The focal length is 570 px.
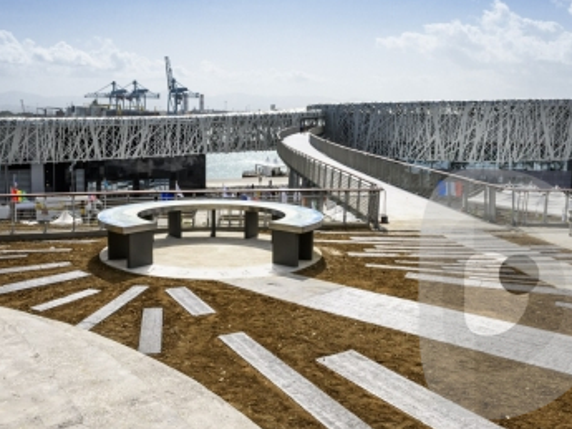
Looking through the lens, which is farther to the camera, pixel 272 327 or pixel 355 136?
pixel 355 136

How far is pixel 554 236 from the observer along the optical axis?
14406 millimetres

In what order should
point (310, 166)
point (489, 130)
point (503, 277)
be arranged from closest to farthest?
point (503, 277)
point (310, 166)
point (489, 130)

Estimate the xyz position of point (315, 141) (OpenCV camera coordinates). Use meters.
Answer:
(2.20, -5.43, 42.37)

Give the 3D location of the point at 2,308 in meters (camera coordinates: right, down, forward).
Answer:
(-4.05, 1.35, 8.12)

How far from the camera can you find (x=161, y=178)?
72.4m

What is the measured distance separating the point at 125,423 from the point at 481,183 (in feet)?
45.2

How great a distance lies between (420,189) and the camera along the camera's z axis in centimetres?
2158

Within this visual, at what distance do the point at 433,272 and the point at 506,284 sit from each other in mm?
1310

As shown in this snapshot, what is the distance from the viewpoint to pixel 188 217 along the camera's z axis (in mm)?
17180

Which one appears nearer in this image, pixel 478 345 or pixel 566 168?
pixel 478 345

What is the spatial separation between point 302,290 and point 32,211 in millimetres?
9539

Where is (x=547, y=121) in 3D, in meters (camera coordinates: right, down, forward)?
(31.25, -11.15, 69.12)

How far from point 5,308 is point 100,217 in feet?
11.1

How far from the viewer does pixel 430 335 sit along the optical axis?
7351 mm

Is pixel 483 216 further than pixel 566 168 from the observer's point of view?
No

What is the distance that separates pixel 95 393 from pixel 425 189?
1736cm

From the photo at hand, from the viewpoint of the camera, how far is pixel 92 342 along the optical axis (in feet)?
22.3

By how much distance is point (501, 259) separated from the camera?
466 inches

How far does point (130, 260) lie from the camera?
10.6m

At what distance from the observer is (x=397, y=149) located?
2908 inches

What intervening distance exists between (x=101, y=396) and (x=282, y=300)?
3.98 meters

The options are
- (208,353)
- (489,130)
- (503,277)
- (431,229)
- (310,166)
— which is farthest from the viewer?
(489,130)
